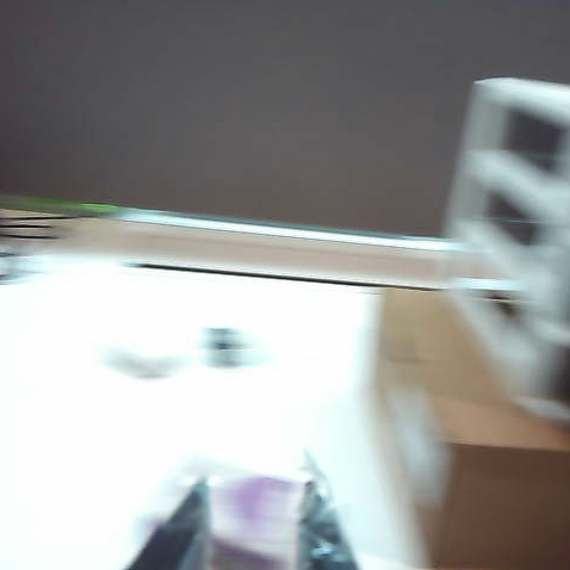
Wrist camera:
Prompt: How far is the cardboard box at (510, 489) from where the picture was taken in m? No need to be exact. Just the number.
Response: 0.28

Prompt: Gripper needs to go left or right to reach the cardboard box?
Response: right

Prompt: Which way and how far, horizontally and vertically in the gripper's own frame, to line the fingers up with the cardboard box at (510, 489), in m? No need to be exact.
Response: 0.11 right; 0.15 down

